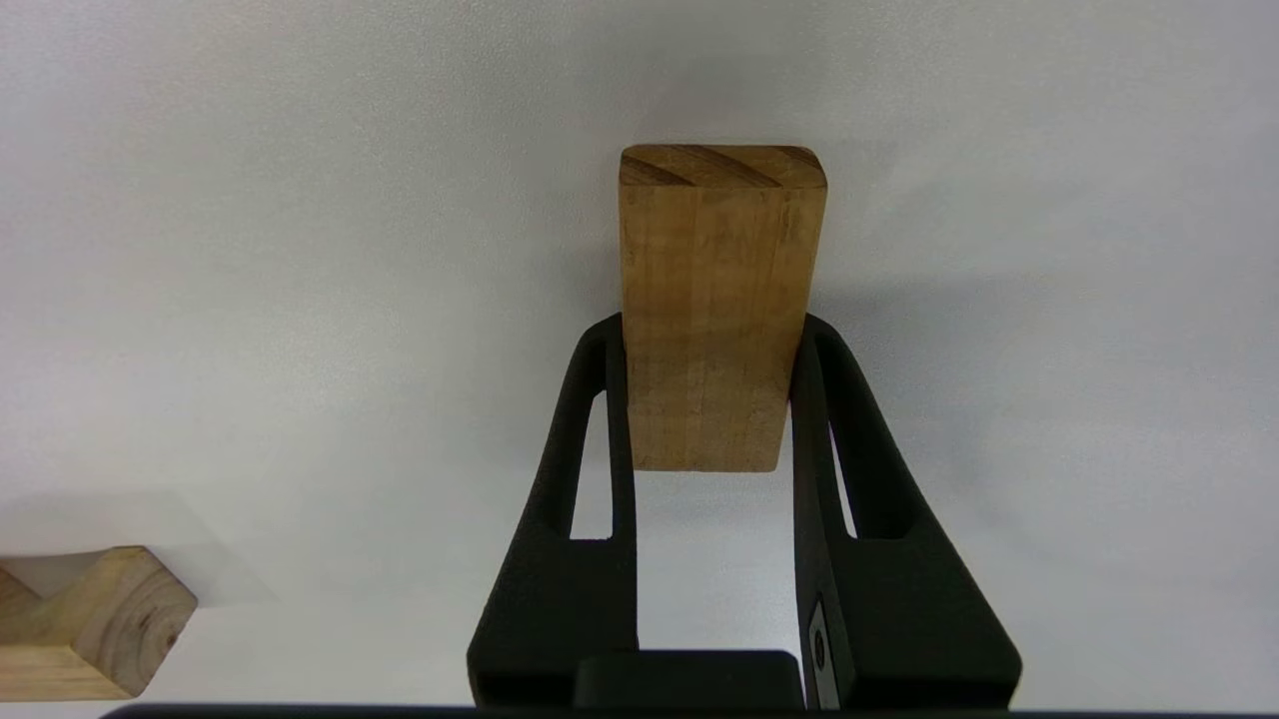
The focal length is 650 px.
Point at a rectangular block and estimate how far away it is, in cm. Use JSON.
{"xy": [721, 203], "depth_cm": 10.7}
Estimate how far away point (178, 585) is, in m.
0.209
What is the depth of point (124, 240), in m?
0.138
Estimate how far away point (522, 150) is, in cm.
12.6
